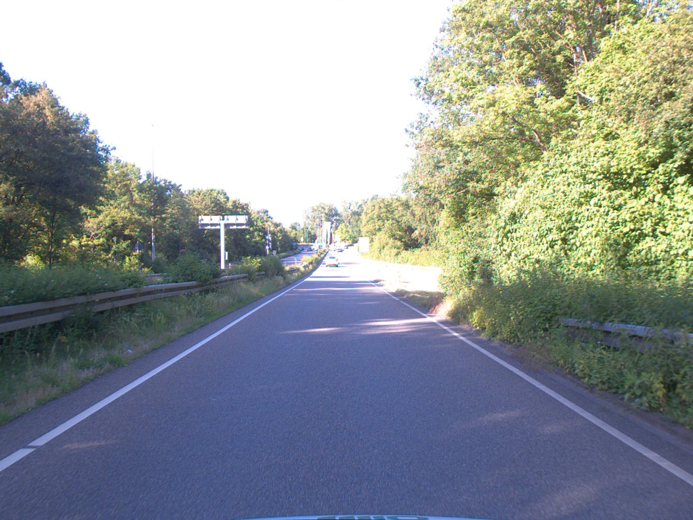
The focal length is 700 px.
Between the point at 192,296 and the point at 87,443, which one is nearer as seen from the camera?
the point at 87,443

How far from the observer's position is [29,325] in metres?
9.06

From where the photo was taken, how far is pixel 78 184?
3197cm

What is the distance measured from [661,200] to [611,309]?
13.1ft

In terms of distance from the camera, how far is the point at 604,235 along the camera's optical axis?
14095 millimetres

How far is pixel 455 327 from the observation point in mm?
16855

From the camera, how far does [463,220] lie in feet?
119

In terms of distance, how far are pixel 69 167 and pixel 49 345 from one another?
26.0 m

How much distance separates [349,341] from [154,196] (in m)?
42.7

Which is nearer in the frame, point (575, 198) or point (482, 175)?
point (575, 198)

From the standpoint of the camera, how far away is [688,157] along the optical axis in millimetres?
11900

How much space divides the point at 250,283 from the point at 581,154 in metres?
18.0

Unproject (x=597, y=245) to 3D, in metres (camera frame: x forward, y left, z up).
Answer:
(13.31, -4.76, 0.27)

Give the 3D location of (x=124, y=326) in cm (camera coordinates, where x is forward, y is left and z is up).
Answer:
(1281, 408, -117)

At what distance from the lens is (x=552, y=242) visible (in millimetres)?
17359

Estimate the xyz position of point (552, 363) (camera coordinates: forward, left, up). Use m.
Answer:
(10.23, -2.99, -1.43)

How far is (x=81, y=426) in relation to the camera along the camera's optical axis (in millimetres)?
6396

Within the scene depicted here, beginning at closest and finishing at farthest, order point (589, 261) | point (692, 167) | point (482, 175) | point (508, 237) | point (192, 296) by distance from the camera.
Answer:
point (692, 167) < point (589, 261) < point (192, 296) < point (508, 237) < point (482, 175)

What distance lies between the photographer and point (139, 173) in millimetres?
52208

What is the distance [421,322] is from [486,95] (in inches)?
292

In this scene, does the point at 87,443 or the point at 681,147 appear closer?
the point at 87,443

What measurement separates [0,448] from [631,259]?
1035cm

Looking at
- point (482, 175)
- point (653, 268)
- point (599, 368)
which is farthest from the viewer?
point (482, 175)
